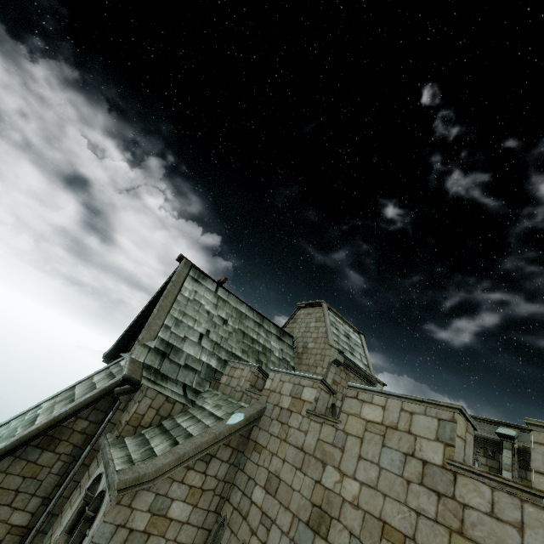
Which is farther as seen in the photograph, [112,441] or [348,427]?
[112,441]

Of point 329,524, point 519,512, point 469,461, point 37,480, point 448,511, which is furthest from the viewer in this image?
point 37,480

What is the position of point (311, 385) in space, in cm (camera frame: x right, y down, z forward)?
(106, 303, 727)

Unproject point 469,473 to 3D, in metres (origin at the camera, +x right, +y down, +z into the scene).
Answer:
(2.88, 2.93, 3.97)

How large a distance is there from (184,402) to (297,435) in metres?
4.68

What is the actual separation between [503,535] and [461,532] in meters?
0.50

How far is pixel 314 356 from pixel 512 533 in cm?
1234

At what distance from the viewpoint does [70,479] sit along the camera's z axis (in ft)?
26.6

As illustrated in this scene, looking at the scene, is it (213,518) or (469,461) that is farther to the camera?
(213,518)

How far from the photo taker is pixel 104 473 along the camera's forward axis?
7223 mm

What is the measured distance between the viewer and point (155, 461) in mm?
6488

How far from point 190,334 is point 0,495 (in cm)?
699

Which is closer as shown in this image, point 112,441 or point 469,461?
point 469,461

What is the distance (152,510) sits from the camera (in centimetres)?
619

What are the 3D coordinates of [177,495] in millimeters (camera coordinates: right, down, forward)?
(-2272, 5368, 6520)

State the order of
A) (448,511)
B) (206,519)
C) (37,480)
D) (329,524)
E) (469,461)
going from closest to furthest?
(448,511) → (469,461) → (329,524) → (206,519) → (37,480)

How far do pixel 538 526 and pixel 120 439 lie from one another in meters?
9.51

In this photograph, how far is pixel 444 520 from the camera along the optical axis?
3.86m

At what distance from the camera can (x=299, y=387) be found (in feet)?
24.8

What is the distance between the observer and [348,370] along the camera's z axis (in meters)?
15.1

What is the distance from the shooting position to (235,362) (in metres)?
11.0

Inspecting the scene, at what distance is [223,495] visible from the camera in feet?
23.4

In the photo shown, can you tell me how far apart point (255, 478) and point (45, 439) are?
673cm
